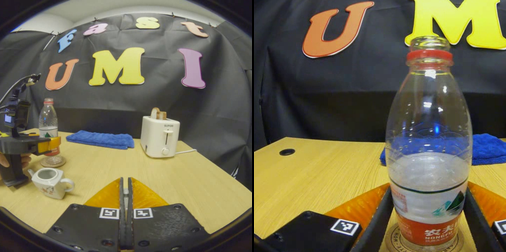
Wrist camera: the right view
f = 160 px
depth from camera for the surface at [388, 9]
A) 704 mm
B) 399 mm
B

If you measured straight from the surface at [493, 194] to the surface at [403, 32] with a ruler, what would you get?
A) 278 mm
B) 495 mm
B

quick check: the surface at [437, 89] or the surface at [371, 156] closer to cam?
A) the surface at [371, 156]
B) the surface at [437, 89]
B

